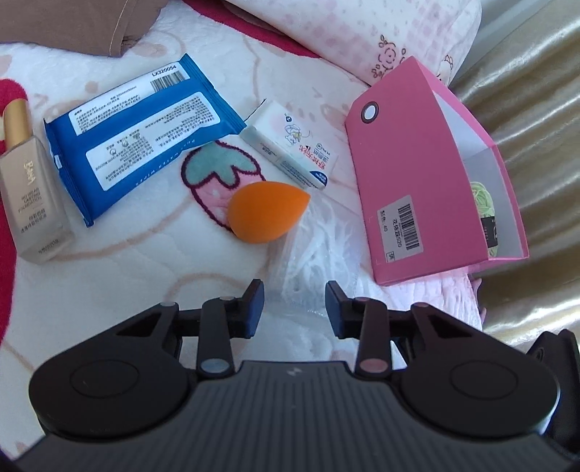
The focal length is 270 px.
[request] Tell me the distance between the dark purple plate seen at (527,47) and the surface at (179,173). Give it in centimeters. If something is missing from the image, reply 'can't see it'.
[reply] can't see it
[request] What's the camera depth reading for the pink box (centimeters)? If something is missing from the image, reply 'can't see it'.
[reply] 20.6
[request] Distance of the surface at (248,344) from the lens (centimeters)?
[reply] 15.8
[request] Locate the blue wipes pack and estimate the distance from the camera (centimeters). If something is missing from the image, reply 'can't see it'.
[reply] (141,138), 14.5 centimetres
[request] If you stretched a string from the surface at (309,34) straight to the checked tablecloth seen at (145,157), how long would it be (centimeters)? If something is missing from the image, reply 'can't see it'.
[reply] can't see it
